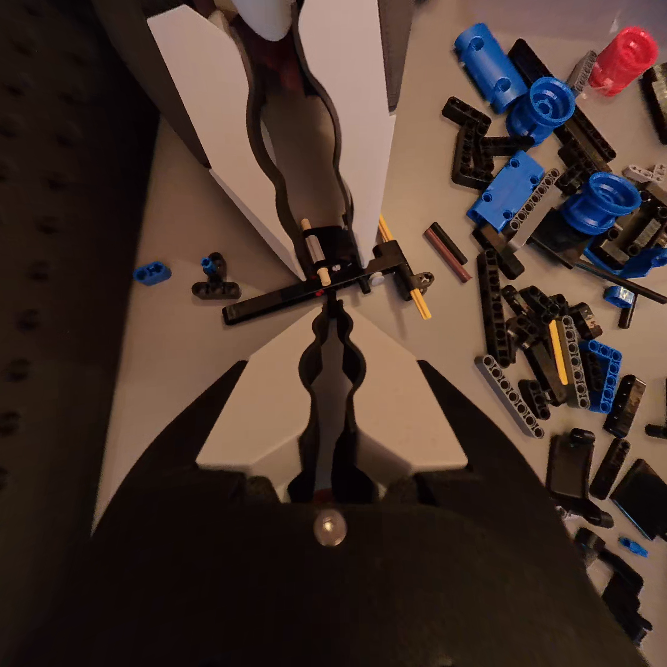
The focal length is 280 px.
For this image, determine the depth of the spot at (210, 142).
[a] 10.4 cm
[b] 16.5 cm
[a]
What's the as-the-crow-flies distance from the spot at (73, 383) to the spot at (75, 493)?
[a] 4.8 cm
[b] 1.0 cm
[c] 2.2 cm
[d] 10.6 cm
[a]
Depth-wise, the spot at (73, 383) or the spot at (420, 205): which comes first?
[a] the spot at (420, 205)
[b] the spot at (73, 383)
[b]
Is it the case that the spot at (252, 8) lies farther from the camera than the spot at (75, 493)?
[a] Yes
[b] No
[b]
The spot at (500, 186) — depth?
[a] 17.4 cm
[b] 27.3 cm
[a]
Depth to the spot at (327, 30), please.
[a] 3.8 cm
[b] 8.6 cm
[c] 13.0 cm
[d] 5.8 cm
[b]
